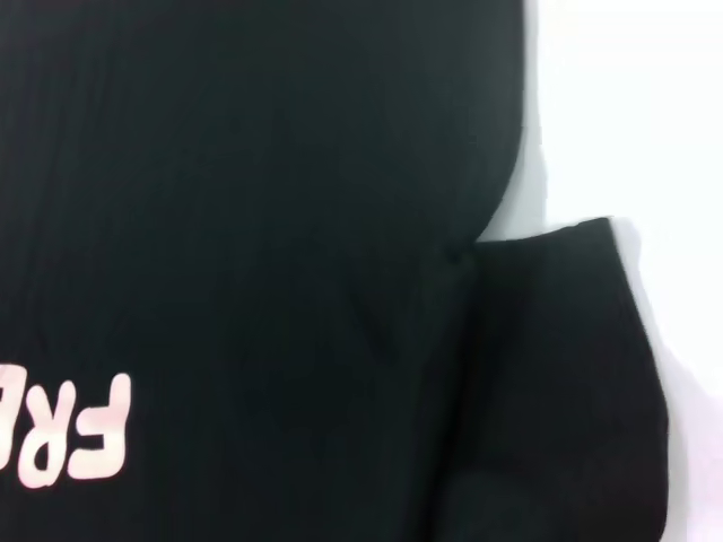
What distance separates the point at (562, 299) from the camera? Give it in millimetres. Roughly is fine. Digits only. 242
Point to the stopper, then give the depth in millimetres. Not found.
